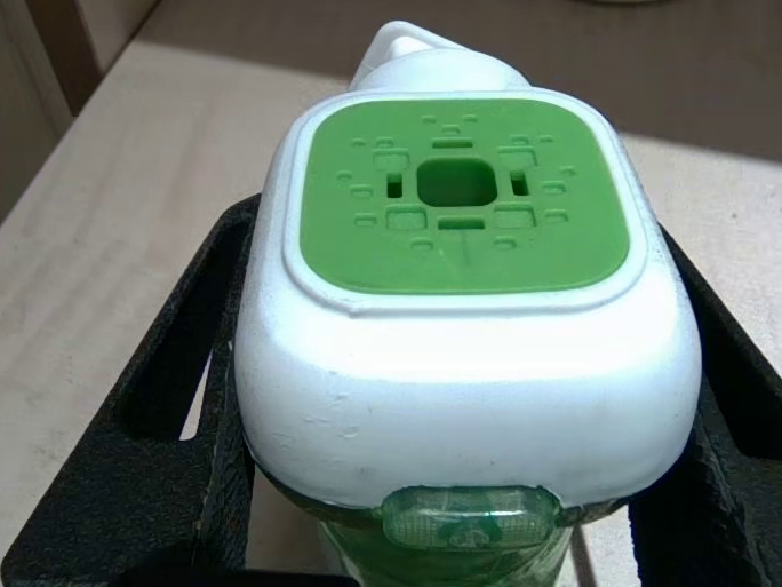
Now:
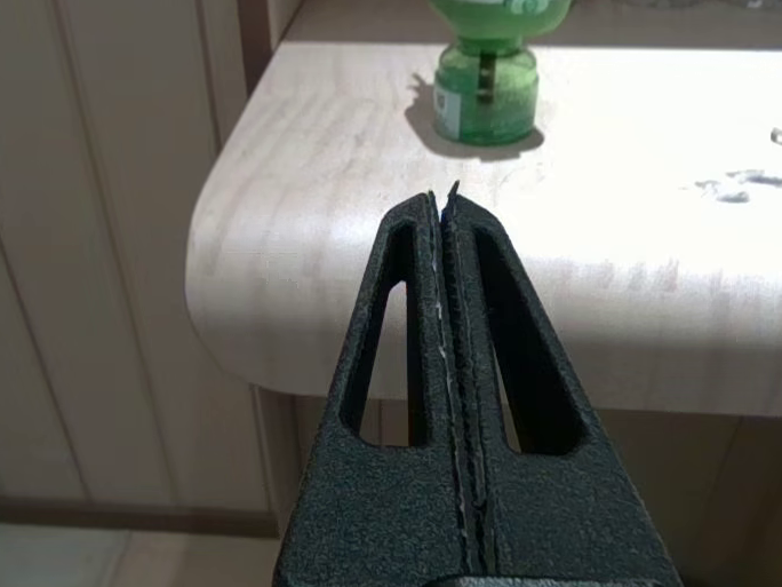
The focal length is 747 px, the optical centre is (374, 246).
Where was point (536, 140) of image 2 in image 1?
hidden
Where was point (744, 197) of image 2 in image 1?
out of view
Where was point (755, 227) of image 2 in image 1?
out of view
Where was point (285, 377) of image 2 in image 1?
out of view
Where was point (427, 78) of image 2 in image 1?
hidden
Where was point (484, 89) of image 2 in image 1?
hidden
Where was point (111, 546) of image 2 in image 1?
hidden
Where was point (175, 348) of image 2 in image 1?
hidden
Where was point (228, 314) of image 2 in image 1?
out of view
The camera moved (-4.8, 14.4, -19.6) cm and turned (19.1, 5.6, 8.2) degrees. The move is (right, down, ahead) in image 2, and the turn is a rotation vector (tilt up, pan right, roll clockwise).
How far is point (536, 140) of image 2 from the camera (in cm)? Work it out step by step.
In image 1: hidden, so can't triangulate
Estimated depth ~ 32.3 cm
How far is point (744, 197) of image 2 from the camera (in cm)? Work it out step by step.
In image 1: out of view, so can't triangulate
Estimated depth ~ 28.1 cm
